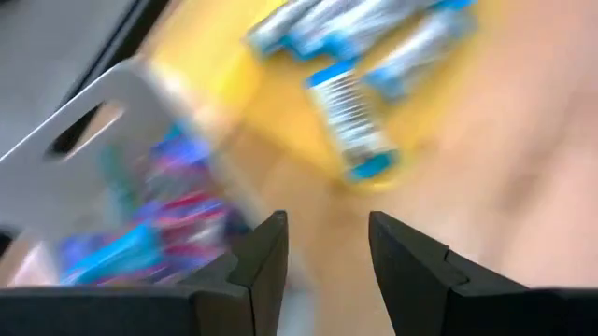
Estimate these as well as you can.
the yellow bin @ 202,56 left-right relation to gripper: Left
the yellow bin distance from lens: 269 mm
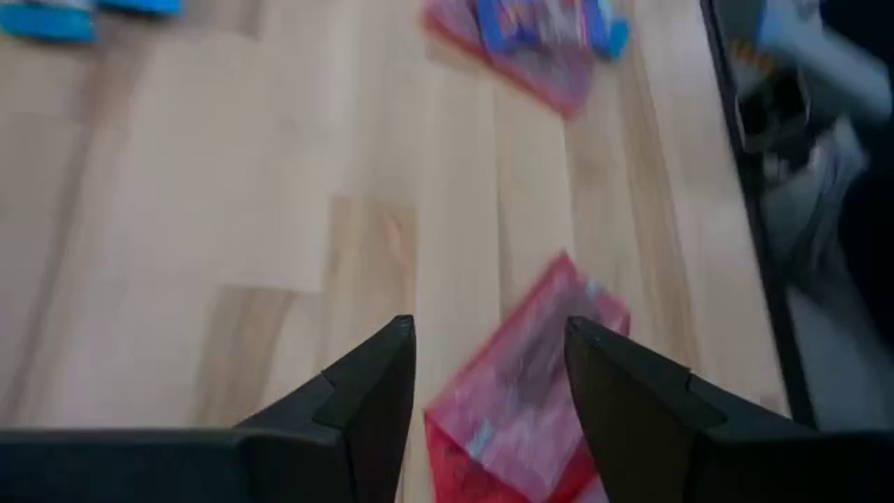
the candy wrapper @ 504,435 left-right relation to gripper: Right
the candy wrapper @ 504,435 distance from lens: 203 mm
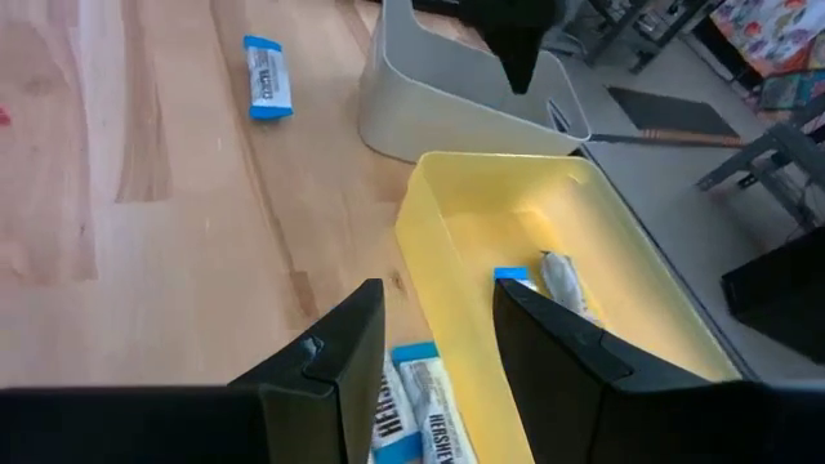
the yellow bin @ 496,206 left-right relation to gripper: Right
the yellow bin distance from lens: 374 mm
